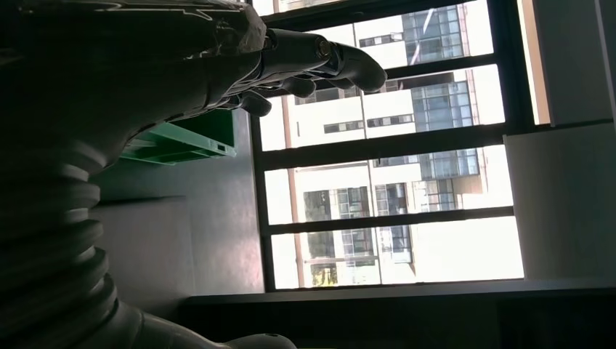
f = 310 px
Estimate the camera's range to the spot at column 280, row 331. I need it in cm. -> Somewhere near 39.8 centimetres.
